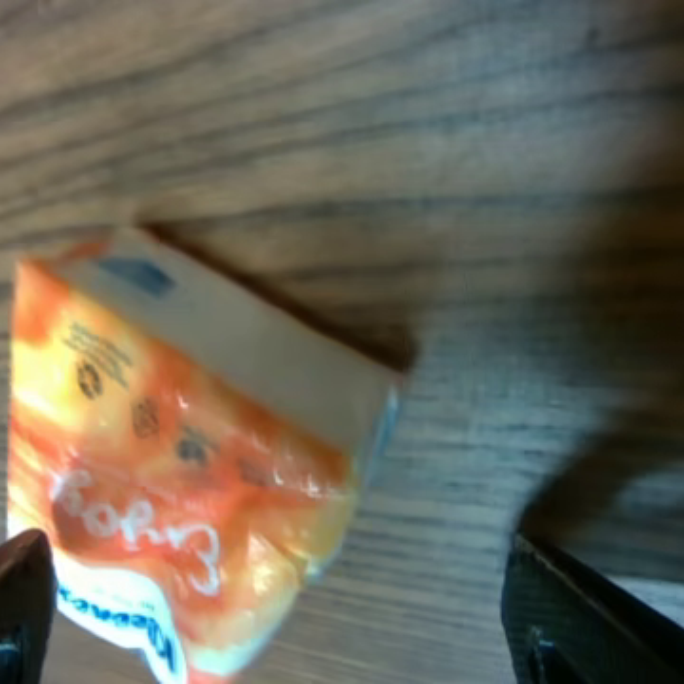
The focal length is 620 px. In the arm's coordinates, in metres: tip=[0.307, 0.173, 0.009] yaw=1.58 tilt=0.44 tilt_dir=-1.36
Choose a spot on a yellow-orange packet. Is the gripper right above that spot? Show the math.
Yellow-orange packet: pixel (202, 417)
Spot straight below the gripper: (274, 565)
Error right in the image ≈ -0.010 m
Error up in the image ≈ 0.027 m
Image right, in the arm's axes = (cos(yaw), sin(yaw)) = (cos(1.58), sin(1.58)) = (-0.009, 1.000)
Image up, in the arm's axes = (-sin(yaw), cos(yaw)) = (-1.000, -0.009)
Move = error right · image right + error up · image up = -0.010 · (-0.009, 1.000) + 0.027 · (-1.000, -0.009) = (-0.027, -0.010) m
Goal = tip + move = (0.307, 0.173) + (-0.027, -0.010) = (0.280, 0.163) m
Distance to move = √((-0.027)² + (-0.010)²) = 0.029 m
Lined up (within 0.02 m)? 0.029 ≥ 0.02, so no
